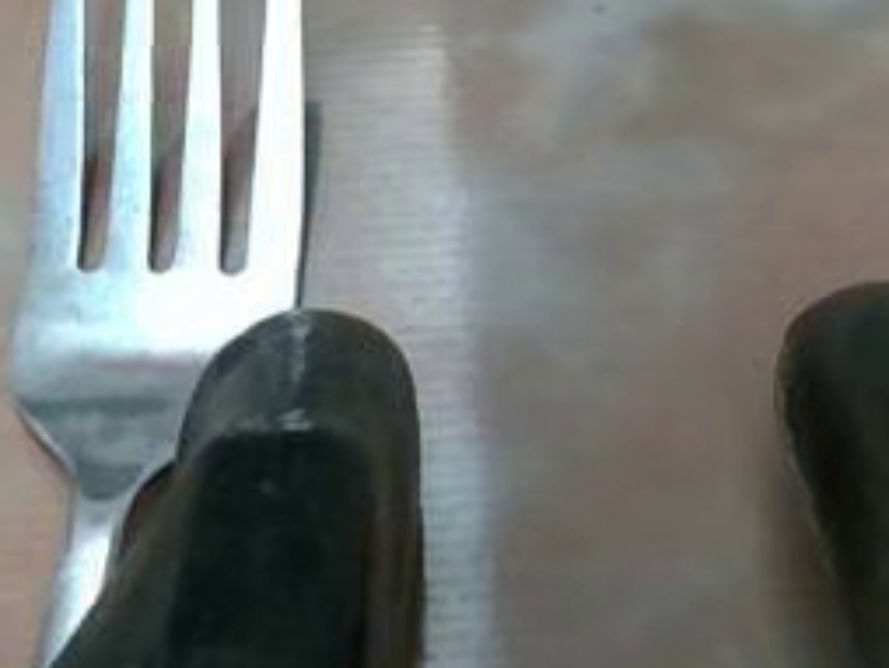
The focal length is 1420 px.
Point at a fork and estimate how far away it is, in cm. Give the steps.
Location: (117, 330)
Opposite edges: (31, 256), (299, 286)
Size in the image = sqrt((299 - 31)**2 + (286 - 256)**2) = 270 px
Real size ~ 2.3 cm
Distance = focal length * real size / size in the image = 1420 * 2.3 / 270 = 12.1 cm
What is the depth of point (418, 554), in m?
0.10
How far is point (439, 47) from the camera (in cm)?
13.1
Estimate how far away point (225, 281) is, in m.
0.12
